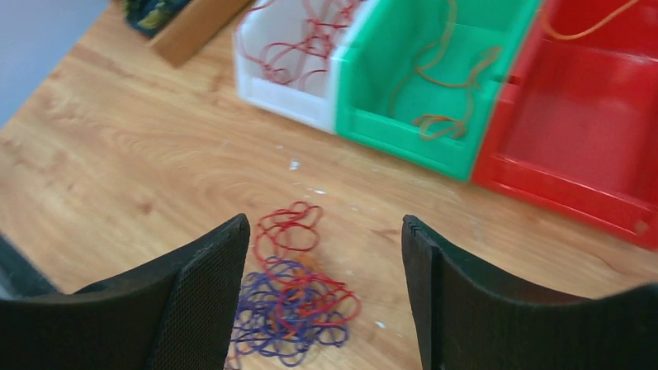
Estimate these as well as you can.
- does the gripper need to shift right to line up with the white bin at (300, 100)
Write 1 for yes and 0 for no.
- 0
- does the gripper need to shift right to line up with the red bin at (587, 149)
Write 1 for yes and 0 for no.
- 1
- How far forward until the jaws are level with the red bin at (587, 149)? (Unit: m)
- In the gripper's forward direction, the gap from the tips to the red bin at (587, 149) measures 0.115 meters.
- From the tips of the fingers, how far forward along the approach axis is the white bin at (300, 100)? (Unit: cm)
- The fingertips would draw even with the white bin at (300, 100) after a forward move of 18.2 centimeters.
